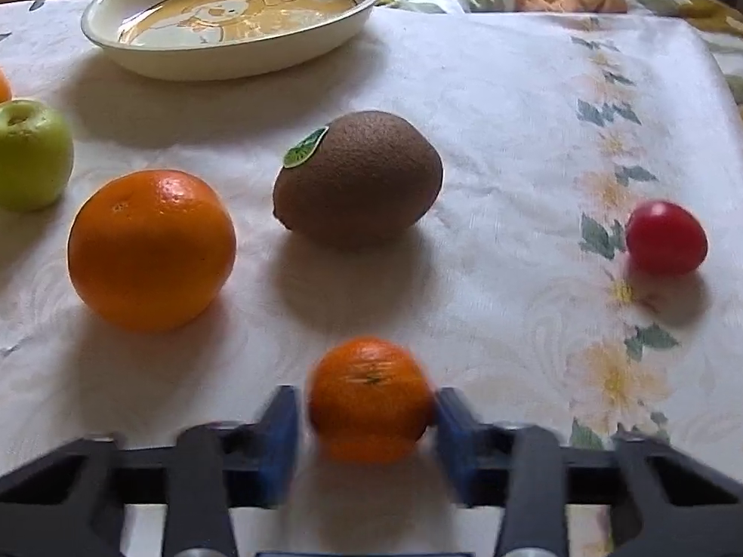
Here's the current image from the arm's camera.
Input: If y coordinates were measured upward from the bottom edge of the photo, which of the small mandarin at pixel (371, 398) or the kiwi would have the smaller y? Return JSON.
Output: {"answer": "the small mandarin"}
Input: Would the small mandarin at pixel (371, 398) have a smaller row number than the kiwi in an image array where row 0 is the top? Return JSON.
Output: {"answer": "no"}
